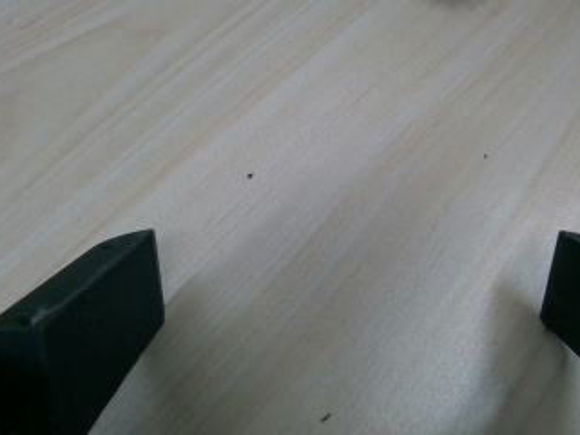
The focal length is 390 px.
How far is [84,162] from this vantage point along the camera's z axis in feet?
0.41

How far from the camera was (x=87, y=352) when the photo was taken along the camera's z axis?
0.207ft

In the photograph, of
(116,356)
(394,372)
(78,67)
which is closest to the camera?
(116,356)

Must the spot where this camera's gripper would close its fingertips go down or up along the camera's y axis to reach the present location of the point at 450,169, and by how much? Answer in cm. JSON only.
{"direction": "up", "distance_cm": 2.2}

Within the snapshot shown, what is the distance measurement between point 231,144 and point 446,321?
8.1cm

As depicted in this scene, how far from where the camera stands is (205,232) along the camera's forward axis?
0.365 ft

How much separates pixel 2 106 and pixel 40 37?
3.3 cm

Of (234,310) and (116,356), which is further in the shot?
(234,310)

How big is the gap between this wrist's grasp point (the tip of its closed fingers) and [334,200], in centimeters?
1.3

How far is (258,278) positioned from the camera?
0.343 ft

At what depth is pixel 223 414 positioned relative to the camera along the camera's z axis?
0.09 meters

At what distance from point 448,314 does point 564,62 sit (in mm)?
105

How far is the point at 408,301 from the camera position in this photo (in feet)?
0.33

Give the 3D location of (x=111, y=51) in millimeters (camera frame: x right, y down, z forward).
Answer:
(-64, -60, 146)

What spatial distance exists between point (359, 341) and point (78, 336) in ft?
0.20

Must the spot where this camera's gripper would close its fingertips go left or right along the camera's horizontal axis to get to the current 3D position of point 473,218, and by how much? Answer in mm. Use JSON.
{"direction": "right", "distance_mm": 35}

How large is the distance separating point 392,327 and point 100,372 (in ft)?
0.21

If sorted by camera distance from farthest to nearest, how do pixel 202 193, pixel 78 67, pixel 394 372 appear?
pixel 78 67, pixel 202 193, pixel 394 372

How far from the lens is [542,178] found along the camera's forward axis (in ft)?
0.37

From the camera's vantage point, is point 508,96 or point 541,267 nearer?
point 541,267

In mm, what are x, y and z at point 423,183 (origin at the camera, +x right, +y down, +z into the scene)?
(39, -10, 114)

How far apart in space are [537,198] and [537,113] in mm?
33

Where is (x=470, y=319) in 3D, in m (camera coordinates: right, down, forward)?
(0.045, 0.026, 0.096)

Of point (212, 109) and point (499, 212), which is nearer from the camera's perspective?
point (499, 212)

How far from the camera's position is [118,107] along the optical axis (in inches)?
5.27

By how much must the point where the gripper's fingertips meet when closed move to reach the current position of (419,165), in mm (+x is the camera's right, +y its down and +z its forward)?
(22, -23, 4)

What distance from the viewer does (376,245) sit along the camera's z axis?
0.11 meters
